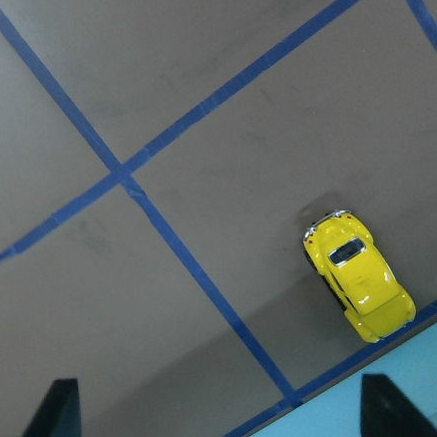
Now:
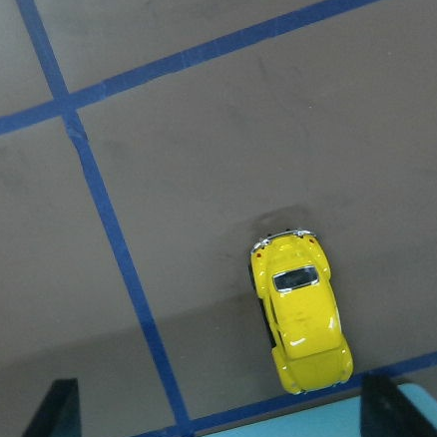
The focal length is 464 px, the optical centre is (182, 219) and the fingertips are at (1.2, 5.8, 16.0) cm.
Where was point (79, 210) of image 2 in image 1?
[155, 251]
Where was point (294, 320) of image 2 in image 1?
[356, 284]
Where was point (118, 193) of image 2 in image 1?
[182, 228]
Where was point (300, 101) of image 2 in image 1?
[304, 111]
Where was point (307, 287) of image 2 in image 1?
[358, 255]
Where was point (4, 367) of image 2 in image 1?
[132, 394]
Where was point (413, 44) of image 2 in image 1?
[381, 37]
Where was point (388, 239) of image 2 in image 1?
[410, 195]
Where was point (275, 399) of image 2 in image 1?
[360, 352]
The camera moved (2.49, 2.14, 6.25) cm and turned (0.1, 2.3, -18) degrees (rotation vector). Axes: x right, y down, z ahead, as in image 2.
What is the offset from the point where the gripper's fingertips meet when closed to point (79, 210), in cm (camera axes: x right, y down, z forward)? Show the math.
Same point in image 1: (155, 251)
Lens distortion: small
Corrected for the turn = (155, 251) rotated by (-0.1, -2.3, 18) degrees = (128, 239)
Parallax in x = 128 - 79 = 49 px
Pixels from centre = 128 - 182 = -54 px
Depth = (focal length * move right - pixels from centre * move ahead) / parallax = (464 * 2.49 - (-54) * 6.25) / 49 = (1155.36 - (-337.5)) / 49 = 1492.86 / 49 = 30.5 cm
Right of the camera = (x - centre x) * depth / focal length = (79 - 182) * 30.5 / 464 = -6.8 cm
Down from the camera = (y - centre y) * depth / focal length = (210 - 219) * 30.5 / 464 = -0.6 cm
From the fingertips = (right, down, depth) - fingertips = (-6.8, -0.6, 30.5) - (1.2, 5.8, 16.0) = (-8.0, -6.4, 14.5) cm
Between the fingers? no
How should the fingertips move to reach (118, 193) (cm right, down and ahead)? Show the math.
Same point in image 1: (182, 228)
Lens distortion: small
Corrected for the turn = (182, 228) rotated by (-0.1, -2.3, 18) degrees = (161, 225)
Parallax in x = 161 - 118 = 43 px
Pixels from centre = 161 - 182 = -21 px
Depth = (focal length * move right - pixels from centre * move ahead) / parallax = (464 * 2.49 - (-21) * 6.25) / 43 = (1155.36 - (-131.25)) / 43 = 1286.61 / 43 = 29.9 cm
Right of the camera = (x - centre x) * depth / focal length = (118 - 182) * 29.9 / 464 = -4.1 cm
Down from the camera = (y - centre y) * depth / focal length = (193 - 219) * 29.9 / 464 = -1.7 cm
From the fingertips = (right, down, depth) - fingertips = (-4.1, -1.7, 29.9) - (1.2, 5.8, 16.0) = (-5.3, -7.5, 13.9) cm
Between the fingers? no
